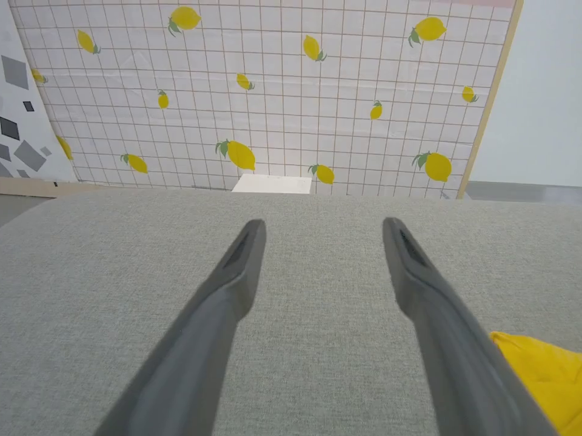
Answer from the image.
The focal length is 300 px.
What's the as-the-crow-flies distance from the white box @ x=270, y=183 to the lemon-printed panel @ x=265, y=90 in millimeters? 261 millimeters.
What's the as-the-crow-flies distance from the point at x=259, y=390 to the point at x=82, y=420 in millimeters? 103 millimeters.
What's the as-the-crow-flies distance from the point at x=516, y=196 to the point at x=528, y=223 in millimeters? 897 millimeters.
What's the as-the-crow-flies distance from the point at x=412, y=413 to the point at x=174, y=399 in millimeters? 167 millimeters.
